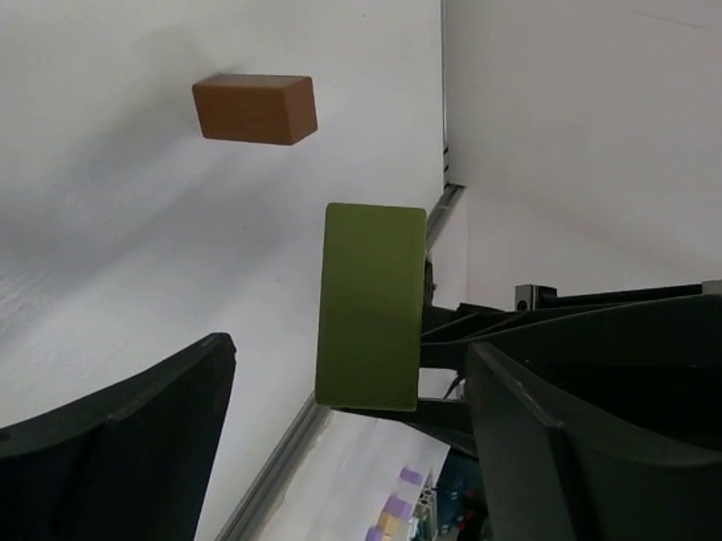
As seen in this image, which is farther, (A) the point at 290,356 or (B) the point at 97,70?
(A) the point at 290,356

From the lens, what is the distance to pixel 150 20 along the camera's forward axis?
0.254 m

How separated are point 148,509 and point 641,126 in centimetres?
74.8

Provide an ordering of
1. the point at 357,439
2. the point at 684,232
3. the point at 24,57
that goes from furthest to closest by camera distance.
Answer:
the point at 684,232
the point at 357,439
the point at 24,57

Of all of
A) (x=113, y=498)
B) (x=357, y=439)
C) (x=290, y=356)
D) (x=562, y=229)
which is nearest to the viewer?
(x=113, y=498)

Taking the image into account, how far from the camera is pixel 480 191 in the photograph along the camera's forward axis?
835 mm

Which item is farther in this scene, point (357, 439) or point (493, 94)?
point (493, 94)

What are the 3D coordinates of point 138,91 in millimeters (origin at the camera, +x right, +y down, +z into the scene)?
(-108, -86, 254)

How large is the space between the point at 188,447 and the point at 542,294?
0.537 ft

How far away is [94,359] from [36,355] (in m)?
0.031

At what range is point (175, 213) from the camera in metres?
0.289

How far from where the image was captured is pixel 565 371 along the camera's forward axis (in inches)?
6.67

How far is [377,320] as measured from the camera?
0.503 feet

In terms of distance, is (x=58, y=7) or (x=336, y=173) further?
(x=336, y=173)

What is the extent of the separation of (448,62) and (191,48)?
1.752 ft

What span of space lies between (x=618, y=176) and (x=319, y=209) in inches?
19.68

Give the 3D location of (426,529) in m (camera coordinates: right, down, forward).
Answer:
(0.135, 0.534, 1.044)

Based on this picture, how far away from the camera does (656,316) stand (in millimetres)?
151

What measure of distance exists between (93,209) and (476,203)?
0.691 m

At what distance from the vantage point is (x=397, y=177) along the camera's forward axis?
0.587 metres

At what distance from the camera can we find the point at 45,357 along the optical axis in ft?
0.758

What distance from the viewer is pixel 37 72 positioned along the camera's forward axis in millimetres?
209

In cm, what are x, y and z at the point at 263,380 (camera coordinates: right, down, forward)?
(-7.5, 8.6, 40.3)
